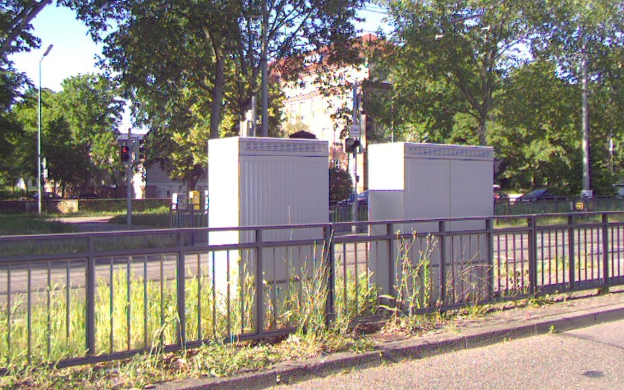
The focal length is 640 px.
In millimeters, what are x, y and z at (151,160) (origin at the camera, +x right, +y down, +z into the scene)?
(-17263, -3522, 66693)

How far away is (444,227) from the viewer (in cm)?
653

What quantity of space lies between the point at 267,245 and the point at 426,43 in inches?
1294

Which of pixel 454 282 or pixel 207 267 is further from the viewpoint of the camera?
pixel 454 282

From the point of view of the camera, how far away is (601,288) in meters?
8.12

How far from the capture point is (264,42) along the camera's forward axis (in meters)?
32.4

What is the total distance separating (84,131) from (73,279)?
66.0m

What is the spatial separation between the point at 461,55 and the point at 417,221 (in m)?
35.7

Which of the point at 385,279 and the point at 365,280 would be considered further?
the point at 365,280

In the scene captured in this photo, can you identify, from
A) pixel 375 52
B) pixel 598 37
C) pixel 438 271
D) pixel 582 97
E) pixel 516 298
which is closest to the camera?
pixel 438 271

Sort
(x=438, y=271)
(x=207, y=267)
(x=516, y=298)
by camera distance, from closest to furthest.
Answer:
1. (x=207, y=267)
2. (x=438, y=271)
3. (x=516, y=298)

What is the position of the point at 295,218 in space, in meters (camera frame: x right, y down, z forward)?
(-0.16, 0.20, 5.75)

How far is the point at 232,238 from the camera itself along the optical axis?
5330mm

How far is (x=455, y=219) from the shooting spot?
7077mm

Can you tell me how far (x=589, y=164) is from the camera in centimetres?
4637

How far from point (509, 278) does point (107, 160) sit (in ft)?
192

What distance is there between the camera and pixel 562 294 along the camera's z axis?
769 centimetres

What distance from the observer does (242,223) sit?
200 inches

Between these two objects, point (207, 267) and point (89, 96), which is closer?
point (207, 267)

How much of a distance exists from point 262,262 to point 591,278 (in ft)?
15.0

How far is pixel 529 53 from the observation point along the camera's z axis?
42.6 m

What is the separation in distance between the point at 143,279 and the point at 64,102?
212ft

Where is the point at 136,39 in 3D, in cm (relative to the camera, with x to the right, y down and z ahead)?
(-582, -494, 2039)
